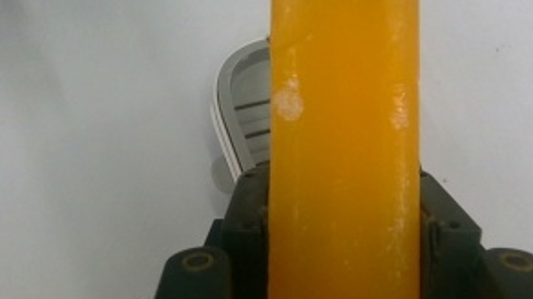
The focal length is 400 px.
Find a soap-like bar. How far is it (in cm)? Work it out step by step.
Position in the image: (344, 33)
Edges: (271, 175), (417, 175)
Size in the image = 417 − 271 = 146 px
True size ≈ 3.0 cm
Depth = focal length × true size ÷ size in the image = 400 × 3.0 ÷ 146 = 8.2 cm
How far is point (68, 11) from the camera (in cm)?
26.2
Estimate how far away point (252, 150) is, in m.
0.201
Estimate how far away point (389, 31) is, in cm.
7.9
